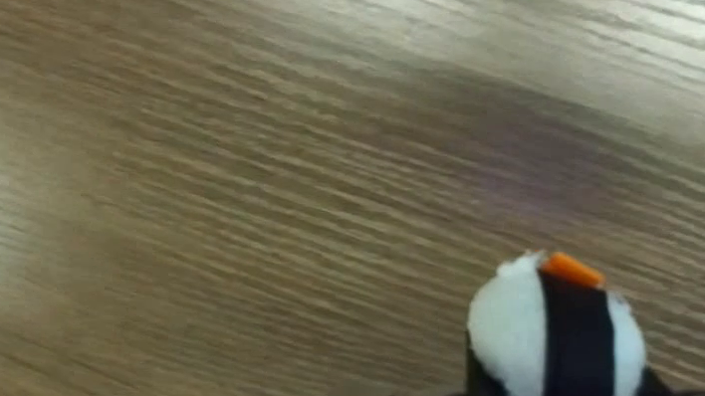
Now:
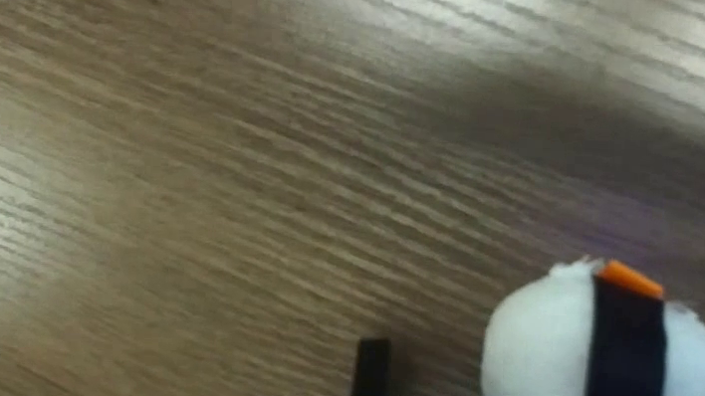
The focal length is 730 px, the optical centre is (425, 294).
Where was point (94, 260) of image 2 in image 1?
[208, 307]
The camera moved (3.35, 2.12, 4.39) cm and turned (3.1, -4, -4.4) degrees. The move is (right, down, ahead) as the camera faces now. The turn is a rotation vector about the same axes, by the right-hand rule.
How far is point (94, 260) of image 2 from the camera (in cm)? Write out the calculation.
Same point in image 1: (208, 307)
Lens distortion: small
With the camera's turn undone = (208, 307) rotated by (-3.1, 4, 4.4) degrees = (260, 331)
Parallax in x = 260 - 94 = 166 px
Pixels from centre = 260 - 425 = -165 px
Depth = (focal length × move right - pixels from centre × move ahead) / parallax = (730 × 3.35 - (-165) × 4.39) / 166 = (2445.5 - (-724.35)) / 166 = 3169.85 / 166 = 19.1 cm
